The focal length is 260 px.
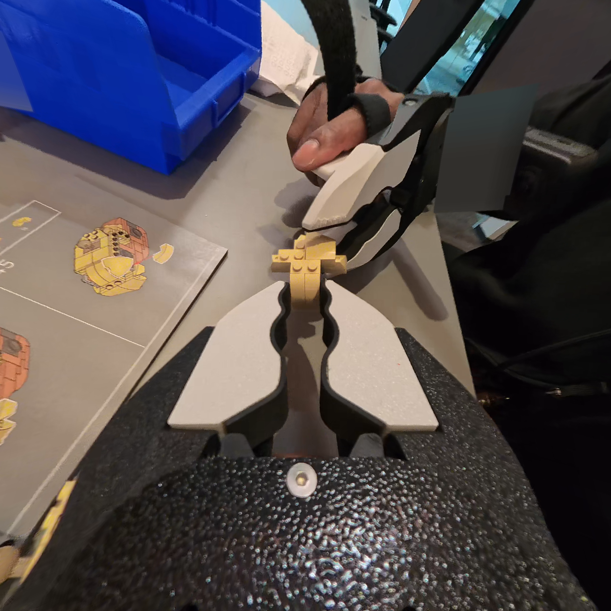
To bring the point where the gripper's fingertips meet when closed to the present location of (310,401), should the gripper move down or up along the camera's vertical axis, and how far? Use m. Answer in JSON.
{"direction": "down", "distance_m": 0.076}

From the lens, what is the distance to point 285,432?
15.9 centimetres

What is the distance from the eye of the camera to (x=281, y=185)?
274mm

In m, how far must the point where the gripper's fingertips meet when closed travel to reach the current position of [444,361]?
0.17

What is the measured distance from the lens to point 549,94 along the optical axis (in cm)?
30.9

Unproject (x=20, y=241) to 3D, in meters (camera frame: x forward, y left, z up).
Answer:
(0.157, 0.174, 0.039)

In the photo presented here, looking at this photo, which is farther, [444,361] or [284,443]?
[444,361]

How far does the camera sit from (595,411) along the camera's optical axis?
0.584 ft

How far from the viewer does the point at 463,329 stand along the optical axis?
0.990ft

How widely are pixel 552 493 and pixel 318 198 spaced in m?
0.26

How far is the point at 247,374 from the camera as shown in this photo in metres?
0.07

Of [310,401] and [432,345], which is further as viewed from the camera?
[432,345]

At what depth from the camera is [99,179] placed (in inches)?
7.86

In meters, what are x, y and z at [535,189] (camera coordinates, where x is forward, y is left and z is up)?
(0.161, -0.145, 0.073)

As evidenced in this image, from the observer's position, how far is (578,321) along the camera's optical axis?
0.674ft

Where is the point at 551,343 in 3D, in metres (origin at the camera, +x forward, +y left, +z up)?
(0.216, -0.207, -0.032)

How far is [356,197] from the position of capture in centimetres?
13.5

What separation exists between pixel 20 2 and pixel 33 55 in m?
0.03

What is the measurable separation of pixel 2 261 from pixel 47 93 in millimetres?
128

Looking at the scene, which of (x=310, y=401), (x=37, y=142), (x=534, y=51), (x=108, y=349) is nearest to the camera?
(x=108, y=349)

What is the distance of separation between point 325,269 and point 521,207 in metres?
0.14

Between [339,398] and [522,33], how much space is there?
92.6 cm

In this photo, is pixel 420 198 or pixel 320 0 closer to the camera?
pixel 320 0

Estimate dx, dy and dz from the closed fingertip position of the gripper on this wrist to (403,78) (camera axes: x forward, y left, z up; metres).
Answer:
(0.566, -0.271, 0.617)

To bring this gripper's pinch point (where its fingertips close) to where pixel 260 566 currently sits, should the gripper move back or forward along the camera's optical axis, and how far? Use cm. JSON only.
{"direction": "back", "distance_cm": 10.4}

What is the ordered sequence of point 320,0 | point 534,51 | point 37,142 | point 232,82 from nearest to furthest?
point 320,0, point 37,142, point 232,82, point 534,51

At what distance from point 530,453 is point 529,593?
0.23 metres
